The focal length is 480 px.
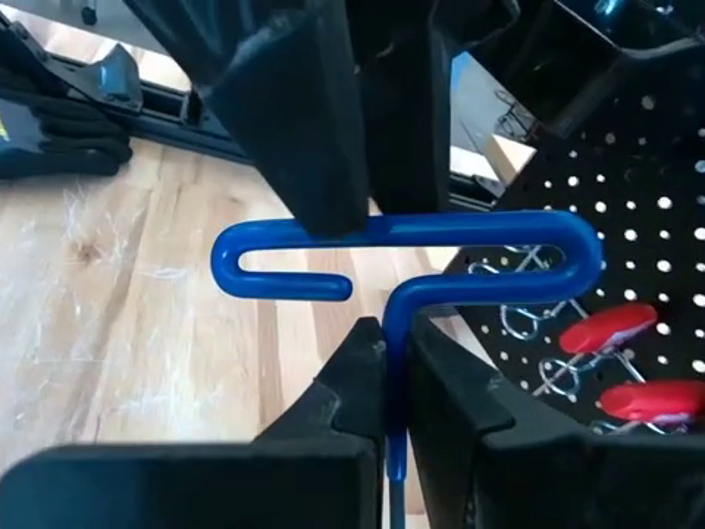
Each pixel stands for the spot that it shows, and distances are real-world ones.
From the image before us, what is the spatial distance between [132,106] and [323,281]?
1.328 ft

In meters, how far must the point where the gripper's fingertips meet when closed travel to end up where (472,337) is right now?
0.33

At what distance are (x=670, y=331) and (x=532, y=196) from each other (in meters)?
0.12

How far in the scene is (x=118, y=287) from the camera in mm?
312

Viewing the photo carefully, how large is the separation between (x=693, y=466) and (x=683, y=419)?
0.759 ft

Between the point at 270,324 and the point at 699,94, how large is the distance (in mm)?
286

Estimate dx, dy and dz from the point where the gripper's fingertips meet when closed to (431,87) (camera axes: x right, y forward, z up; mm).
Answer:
(12, 6, 61)

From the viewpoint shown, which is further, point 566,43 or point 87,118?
point 87,118

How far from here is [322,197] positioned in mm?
87

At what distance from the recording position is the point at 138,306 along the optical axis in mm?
308

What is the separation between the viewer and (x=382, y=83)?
0.405 ft

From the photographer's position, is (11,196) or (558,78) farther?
(11,196)

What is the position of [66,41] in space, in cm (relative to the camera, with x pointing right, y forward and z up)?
(-29.8, 48.4, 23.2)

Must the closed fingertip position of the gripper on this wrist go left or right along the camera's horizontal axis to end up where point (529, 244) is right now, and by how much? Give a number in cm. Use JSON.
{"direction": "right", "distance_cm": 2.6}

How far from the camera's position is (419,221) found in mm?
97

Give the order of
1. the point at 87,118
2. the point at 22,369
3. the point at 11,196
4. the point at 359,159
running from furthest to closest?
the point at 87,118, the point at 11,196, the point at 22,369, the point at 359,159

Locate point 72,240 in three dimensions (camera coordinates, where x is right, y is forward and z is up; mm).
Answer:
(-194, 323, 17)

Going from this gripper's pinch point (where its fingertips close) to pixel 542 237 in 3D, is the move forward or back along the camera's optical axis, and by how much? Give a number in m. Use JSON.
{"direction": "back", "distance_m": 0.020}

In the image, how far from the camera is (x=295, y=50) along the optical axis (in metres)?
0.08

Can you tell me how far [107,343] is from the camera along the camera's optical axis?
11.07 inches

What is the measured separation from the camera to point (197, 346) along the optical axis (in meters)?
0.31

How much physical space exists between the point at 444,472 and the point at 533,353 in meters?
0.28

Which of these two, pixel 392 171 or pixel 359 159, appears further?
pixel 392 171

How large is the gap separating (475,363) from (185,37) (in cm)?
7.9

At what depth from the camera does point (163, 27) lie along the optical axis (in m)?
0.09

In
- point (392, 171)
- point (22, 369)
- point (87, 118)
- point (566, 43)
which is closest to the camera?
point (392, 171)

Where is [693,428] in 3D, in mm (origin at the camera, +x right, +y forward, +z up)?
(157, 221, -75)
